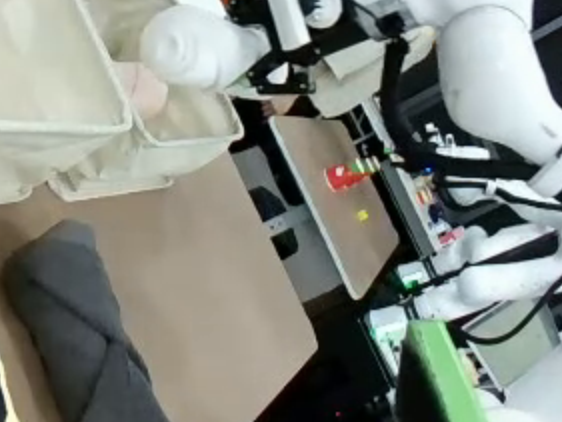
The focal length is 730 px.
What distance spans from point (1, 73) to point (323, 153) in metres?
1.846

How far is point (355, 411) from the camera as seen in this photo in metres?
2.168

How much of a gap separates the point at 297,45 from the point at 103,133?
199 mm

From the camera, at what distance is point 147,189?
33.56 inches

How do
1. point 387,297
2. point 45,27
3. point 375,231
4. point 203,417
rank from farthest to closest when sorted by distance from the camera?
point 375,231 > point 387,297 > point 203,417 > point 45,27

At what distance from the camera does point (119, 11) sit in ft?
2.797

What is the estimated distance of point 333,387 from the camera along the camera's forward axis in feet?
7.039

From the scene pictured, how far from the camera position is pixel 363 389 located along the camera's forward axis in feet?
6.890

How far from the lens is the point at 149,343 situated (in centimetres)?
71.9

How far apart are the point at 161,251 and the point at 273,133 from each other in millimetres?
1296

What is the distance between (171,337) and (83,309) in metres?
0.247

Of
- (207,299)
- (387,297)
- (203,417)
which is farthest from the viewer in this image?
(387,297)

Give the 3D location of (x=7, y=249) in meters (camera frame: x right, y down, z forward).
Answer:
(-0.226, 0.034, 0.573)

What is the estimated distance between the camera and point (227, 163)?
1.186 metres

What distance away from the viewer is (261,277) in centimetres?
110.6

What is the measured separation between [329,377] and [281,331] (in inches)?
44.30

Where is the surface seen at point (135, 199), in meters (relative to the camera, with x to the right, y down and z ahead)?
(-0.167, -0.013, 0.824)

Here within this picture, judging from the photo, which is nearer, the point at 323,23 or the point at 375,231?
the point at 323,23

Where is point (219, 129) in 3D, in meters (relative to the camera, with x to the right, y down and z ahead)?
(-0.077, -0.103, 0.909)

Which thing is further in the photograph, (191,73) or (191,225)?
(191,225)

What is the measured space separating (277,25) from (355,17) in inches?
3.28

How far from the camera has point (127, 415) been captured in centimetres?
51.7

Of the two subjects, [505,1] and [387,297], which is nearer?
[505,1]
